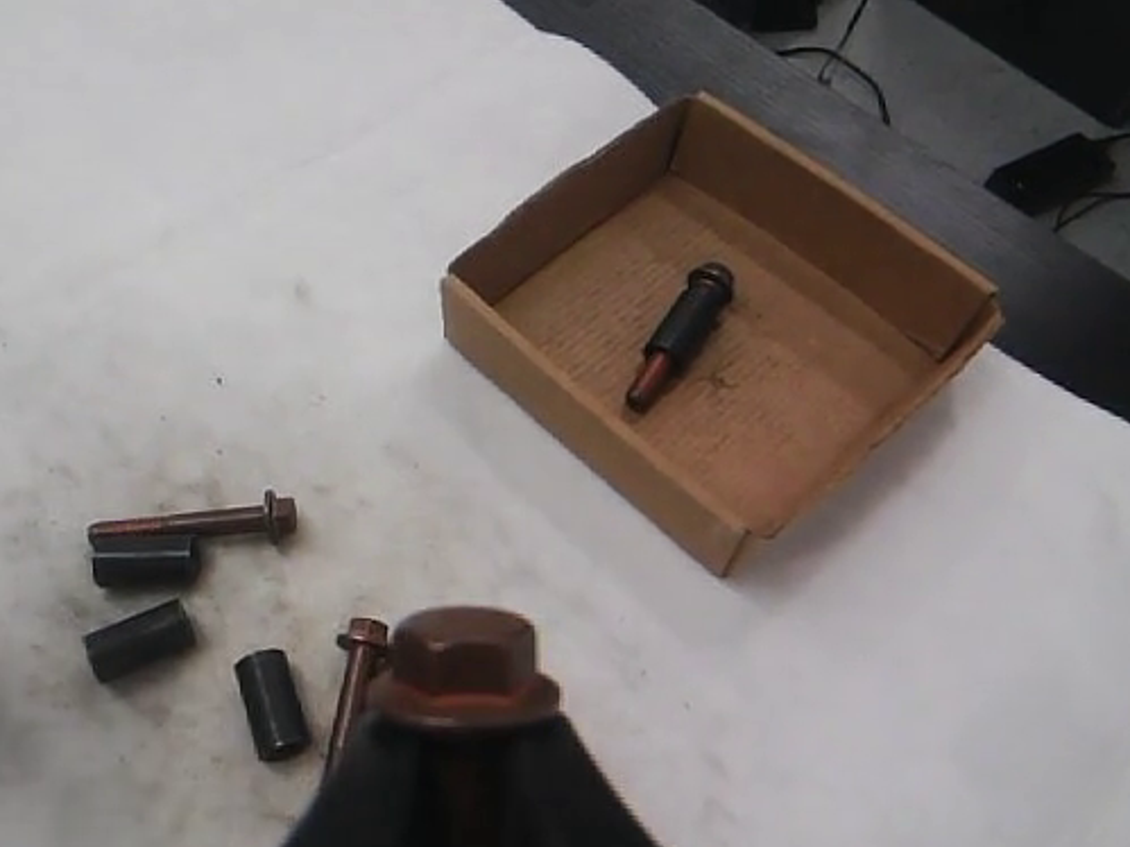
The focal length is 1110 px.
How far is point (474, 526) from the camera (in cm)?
41.9
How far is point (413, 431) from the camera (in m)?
0.437
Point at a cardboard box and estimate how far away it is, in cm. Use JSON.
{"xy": [587, 424], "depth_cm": 41.2}
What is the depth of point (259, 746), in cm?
36.4
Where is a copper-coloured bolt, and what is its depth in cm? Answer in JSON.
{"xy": [463, 669], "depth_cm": 11.1}
